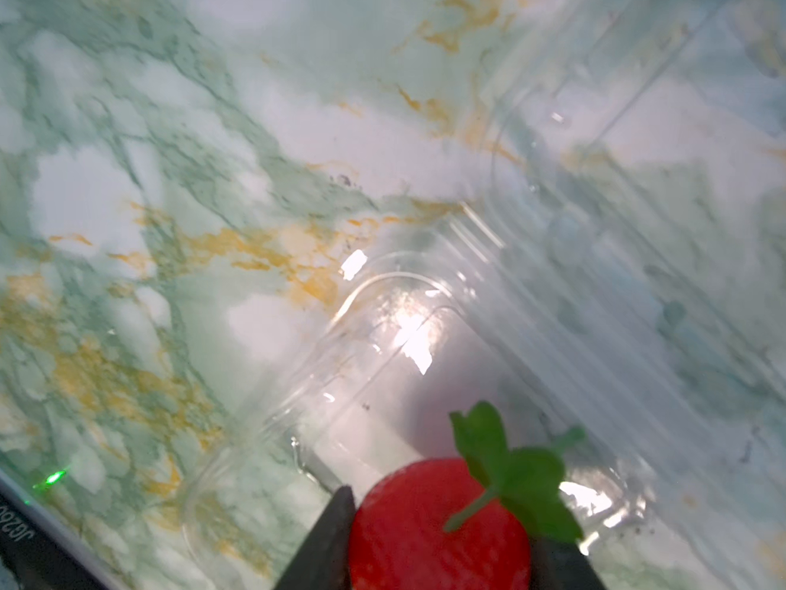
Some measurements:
1. Please say distance from gripper finger tip until the held strawberry seen at x=438, y=555.
A. 44 mm
B. 22 mm
B
